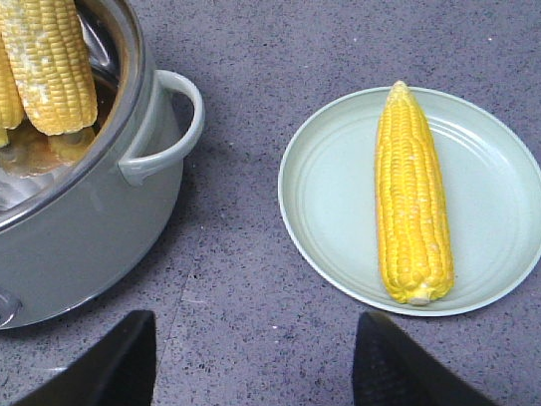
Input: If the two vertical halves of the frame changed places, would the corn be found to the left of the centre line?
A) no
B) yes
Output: B) yes
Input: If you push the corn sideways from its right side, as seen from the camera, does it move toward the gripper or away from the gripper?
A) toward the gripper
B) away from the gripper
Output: A) toward the gripper
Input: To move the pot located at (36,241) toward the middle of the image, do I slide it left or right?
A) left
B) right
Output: B) right
